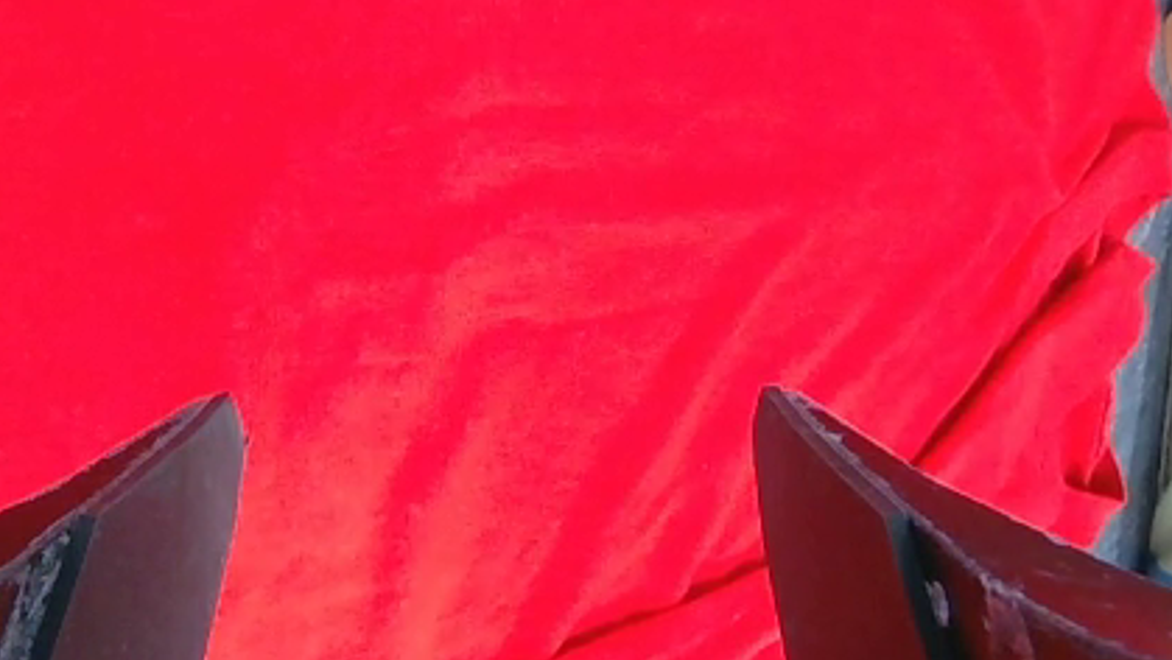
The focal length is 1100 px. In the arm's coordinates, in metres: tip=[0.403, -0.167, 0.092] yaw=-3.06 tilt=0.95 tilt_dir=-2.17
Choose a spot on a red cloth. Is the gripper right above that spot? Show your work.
Red cloth: at (474, 40)
Going straight down, the gripper lands at: (218, 324)
Error right in the picture ≈ 0.062 m
Error up in the picture ≈ 0.053 m
Picture right, in the arm's axes = (cos(yaw), sin(yaw)) = (cos(-3.06), sin(-3.06)) = (-0.997, -0.082)
Picture up, in the arm's axes = (-sin(yaw), cos(yaw)) = (0.082, -0.997)
Move = error right × picture right + error up × picture up = 0.062 × (-0.997, -0.082) + 0.053 × (0.082, -0.997) = (-0.057, -0.058) m
New position = tip + move = (0.403, -0.167) + (-0.057, -0.058) = (0.346, -0.225) m
Distance to move = √((-0.057)² + (-0.058)²) = 0.081 m
Lined up (within 0.02 m)? 0.081 ≥ 0.02, so no
